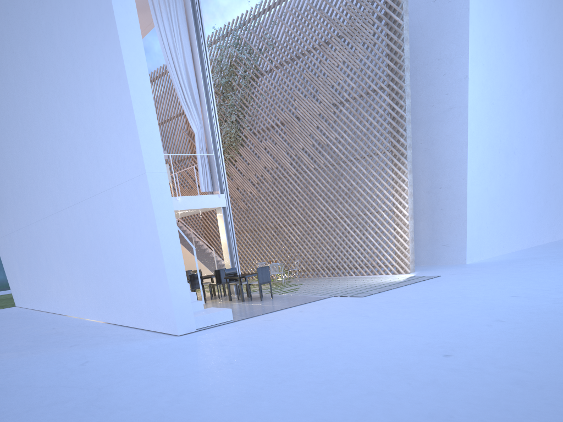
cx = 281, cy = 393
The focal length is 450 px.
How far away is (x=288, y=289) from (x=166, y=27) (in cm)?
349

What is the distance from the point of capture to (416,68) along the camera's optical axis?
21.9ft

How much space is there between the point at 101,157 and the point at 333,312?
2.66 m

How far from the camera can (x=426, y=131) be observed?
22.4 ft

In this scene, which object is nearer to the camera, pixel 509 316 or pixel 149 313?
pixel 509 316

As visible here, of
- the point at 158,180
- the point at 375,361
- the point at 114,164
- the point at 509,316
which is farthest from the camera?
the point at 114,164

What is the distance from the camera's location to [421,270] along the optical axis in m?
6.95

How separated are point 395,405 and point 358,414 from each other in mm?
177

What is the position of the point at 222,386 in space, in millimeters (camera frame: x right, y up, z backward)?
(-337, 36, -2580)

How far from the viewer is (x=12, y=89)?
5696 millimetres

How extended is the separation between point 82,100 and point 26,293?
17.7ft

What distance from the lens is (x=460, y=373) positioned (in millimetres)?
2298

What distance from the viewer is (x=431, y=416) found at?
185cm

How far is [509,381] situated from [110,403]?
6.81 ft

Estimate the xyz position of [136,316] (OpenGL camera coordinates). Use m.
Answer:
(-1.56, 0.81, -4.84)

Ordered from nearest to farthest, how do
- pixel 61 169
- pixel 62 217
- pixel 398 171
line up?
pixel 61 169, pixel 62 217, pixel 398 171

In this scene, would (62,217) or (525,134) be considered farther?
(525,134)

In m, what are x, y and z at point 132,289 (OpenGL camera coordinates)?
(-1.55, 1.07, -4.70)

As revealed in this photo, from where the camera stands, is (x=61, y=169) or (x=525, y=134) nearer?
(x=61, y=169)

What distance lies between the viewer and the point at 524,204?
7808 mm

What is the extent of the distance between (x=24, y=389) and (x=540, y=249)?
8120mm

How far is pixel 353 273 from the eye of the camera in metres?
7.30

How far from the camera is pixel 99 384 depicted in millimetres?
2938
